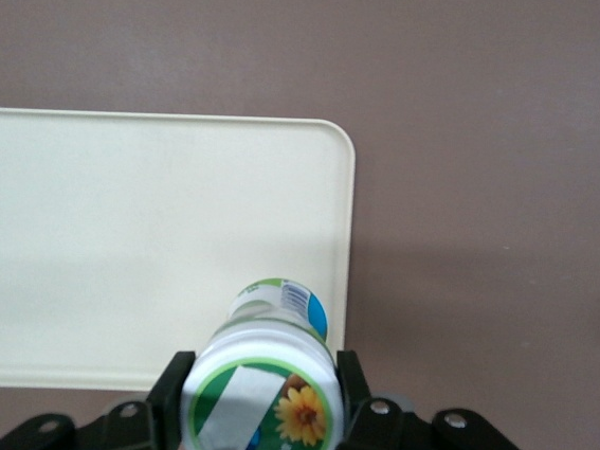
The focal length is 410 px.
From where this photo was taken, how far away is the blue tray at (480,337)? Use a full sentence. I can't tell, because I don't see any blue tray.
does the surface at (565,106) exceed 90cm in distance from the camera
Reply YES or NO. NO
Now find how far the surface at (505,154) is from the surface at (576,415). Use a full sentence. Measured in 3D, the distance from the surface at (576,415) to the surface at (505,154) is 28.9cm.
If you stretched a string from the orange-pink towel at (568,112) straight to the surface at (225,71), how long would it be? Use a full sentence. I don't see the orange-pink towel anywhere in the frame.
What's the distance to the tray at (108,235) from the camera position? Use a full sentence. As far as I can tell, the tray at (108,235) is 38.3cm from the camera.
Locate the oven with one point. There isn't an oven in this view.
